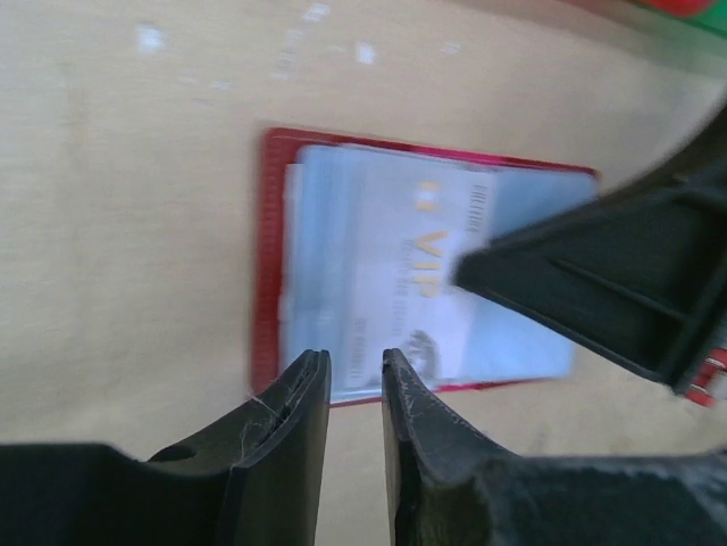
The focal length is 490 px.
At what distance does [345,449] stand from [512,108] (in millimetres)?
162

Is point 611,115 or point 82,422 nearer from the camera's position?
point 82,422

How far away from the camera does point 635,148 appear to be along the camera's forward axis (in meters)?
0.248

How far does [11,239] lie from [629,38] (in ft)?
0.879

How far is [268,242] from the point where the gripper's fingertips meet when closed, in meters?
0.054

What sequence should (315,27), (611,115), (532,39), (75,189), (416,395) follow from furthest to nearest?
(611,115) → (532,39) → (315,27) → (75,189) → (416,395)

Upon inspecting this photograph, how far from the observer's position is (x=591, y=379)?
267mm

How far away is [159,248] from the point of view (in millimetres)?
158

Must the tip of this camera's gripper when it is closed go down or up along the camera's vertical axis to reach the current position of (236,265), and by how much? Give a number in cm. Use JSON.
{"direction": "up", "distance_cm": 2.9}

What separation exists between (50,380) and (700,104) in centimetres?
33.1

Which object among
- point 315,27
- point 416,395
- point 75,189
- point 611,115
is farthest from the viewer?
point 611,115

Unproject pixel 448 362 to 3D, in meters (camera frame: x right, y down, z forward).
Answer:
(0.037, 0.038, 0.209)

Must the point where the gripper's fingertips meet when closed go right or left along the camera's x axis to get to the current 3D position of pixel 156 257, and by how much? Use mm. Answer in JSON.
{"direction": "left", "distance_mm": 64}

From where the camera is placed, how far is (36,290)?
146 mm

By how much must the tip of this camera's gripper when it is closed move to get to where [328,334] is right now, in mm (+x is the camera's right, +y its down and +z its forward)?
(-10, -3, 35)

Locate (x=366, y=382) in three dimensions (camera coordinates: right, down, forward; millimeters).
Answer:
(1, 44, 194)

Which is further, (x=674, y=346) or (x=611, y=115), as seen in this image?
(x=611, y=115)

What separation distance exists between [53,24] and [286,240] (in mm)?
90

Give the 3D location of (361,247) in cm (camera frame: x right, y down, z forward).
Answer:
(0.0, -0.9, 18.1)

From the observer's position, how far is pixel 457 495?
0.130 feet

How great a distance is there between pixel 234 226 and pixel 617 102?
195 millimetres

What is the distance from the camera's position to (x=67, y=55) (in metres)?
0.139

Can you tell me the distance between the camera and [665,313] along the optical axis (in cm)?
15.7

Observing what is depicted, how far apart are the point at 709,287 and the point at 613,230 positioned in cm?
3.3

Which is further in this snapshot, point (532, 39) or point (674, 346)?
point (532, 39)

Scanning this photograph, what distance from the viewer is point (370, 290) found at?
7.28 inches

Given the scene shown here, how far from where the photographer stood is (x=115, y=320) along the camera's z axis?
156 mm
